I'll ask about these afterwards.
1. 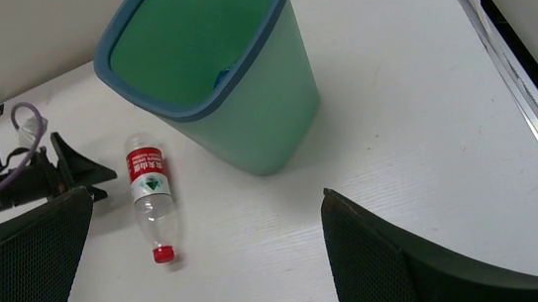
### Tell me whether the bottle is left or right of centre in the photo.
left

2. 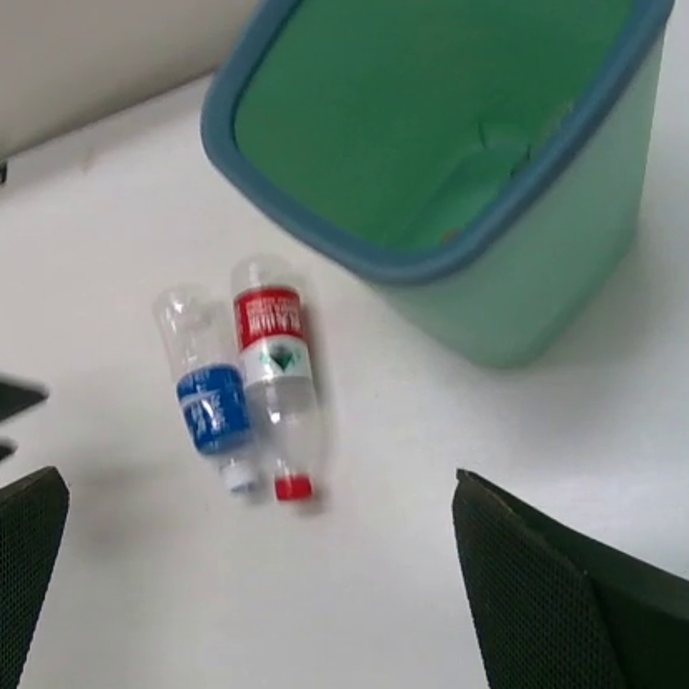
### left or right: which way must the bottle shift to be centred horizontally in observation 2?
right

